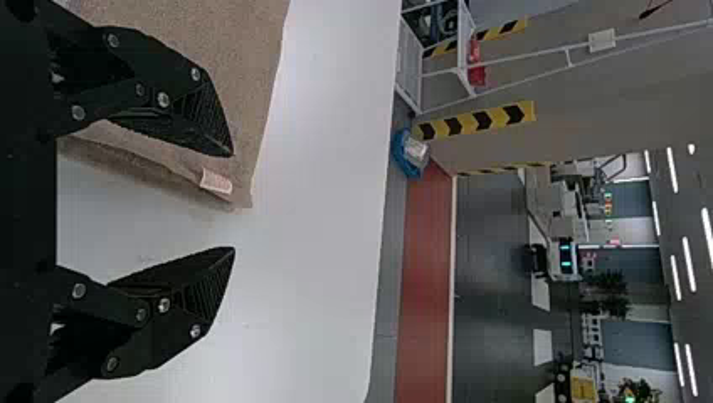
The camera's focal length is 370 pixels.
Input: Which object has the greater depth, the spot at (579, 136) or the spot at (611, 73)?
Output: the spot at (579, 136)
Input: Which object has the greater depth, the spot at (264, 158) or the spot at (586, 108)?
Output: the spot at (586, 108)
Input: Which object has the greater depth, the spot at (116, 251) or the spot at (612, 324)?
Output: the spot at (612, 324)
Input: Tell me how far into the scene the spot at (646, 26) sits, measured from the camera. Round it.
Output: about 6 ft
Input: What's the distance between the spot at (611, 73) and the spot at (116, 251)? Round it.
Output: about 8 ft
